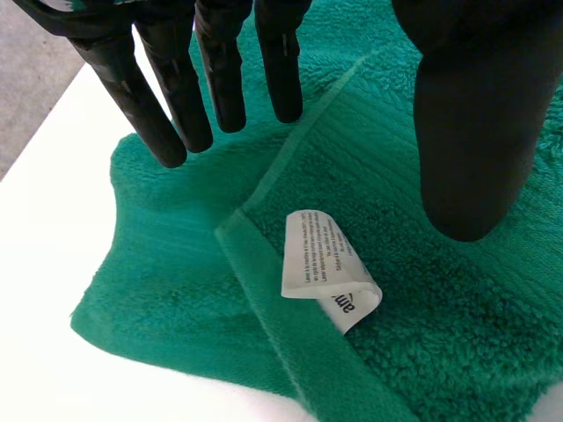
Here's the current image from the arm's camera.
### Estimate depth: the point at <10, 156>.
48 centimetres

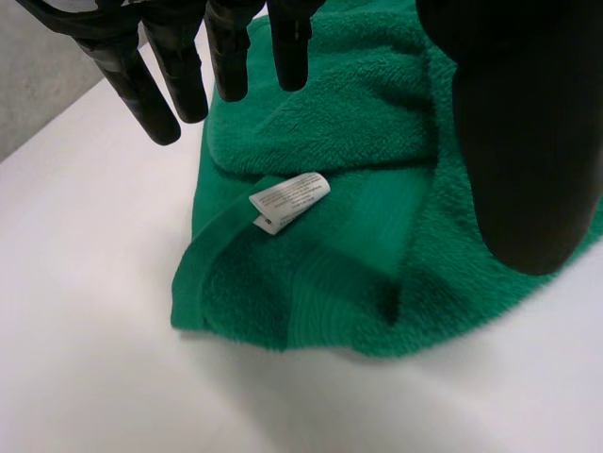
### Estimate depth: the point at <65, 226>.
33 centimetres

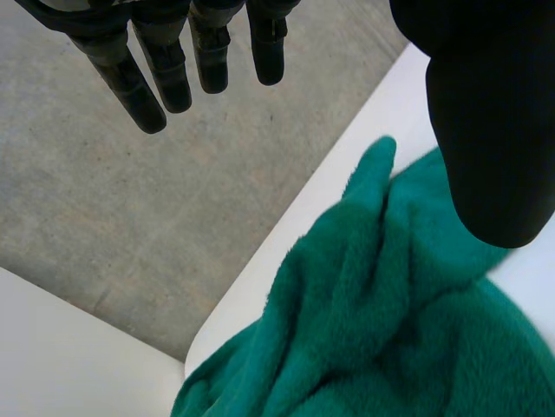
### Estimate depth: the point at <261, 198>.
49 centimetres

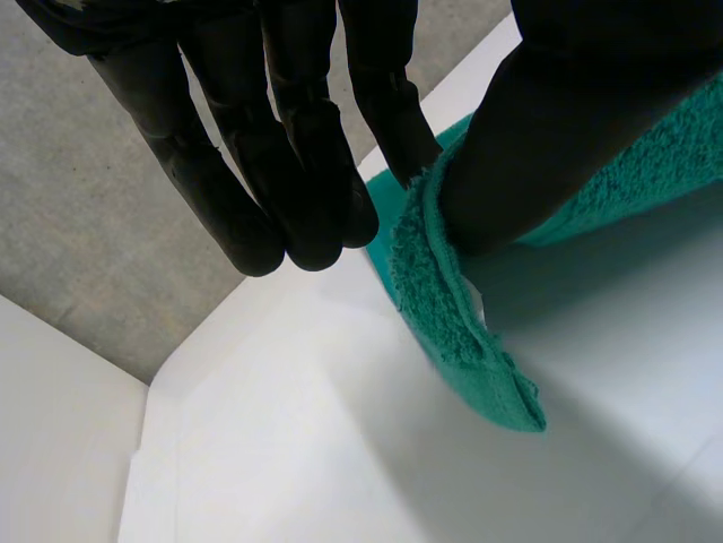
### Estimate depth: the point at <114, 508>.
40 centimetres

